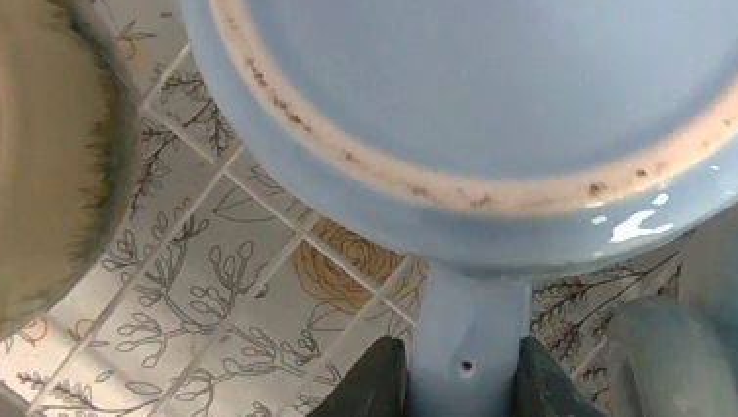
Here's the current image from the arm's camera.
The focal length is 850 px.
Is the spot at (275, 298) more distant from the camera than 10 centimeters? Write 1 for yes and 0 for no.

1

